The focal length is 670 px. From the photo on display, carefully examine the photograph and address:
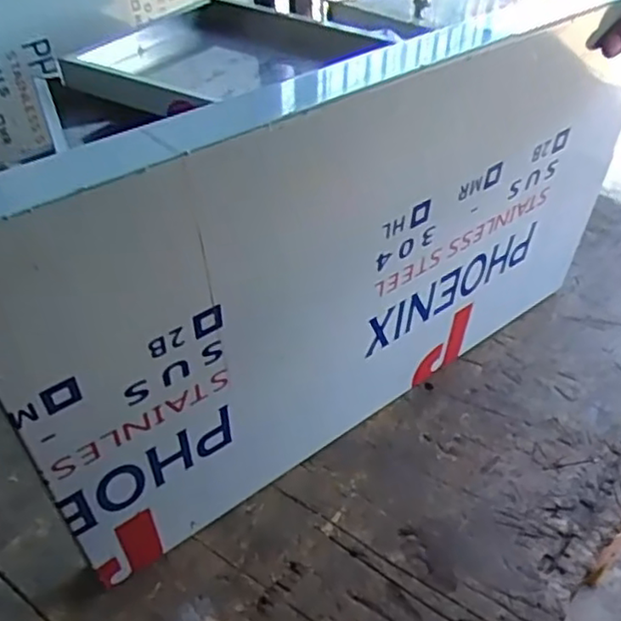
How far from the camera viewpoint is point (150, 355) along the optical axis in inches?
15.18

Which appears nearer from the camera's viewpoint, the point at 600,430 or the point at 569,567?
the point at 569,567

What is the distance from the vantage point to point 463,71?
16.36 inches

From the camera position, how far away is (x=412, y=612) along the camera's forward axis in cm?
47.4

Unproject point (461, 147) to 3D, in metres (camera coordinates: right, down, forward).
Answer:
(0.104, -0.110, 0.462)

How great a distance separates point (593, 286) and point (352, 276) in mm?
431

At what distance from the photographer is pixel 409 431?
0.611 metres

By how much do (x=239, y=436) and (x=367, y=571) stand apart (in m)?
0.149

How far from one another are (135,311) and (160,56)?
3.023ft

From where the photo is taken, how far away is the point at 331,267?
0.438 metres

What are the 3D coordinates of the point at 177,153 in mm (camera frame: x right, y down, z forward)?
(-59, -70, 325)

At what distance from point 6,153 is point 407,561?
1.007 metres

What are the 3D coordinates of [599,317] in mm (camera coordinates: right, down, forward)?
(327, 7, 727)

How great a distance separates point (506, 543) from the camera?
0.515 meters

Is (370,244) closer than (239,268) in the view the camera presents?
No

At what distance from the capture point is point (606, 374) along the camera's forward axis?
2.144 ft

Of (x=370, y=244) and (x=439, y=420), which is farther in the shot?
(x=439, y=420)

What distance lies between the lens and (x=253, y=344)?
43.6 cm

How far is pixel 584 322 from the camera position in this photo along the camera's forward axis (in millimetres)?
722

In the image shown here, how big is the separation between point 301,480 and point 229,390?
6.52 inches

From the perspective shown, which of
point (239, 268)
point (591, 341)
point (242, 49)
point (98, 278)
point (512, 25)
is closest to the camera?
point (98, 278)

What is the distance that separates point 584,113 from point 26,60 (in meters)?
0.945

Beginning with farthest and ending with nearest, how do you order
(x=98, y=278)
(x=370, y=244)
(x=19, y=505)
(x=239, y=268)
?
(x=19, y=505) → (x=370, y=244) → (x=239, y=268) → (x=98, y=278)
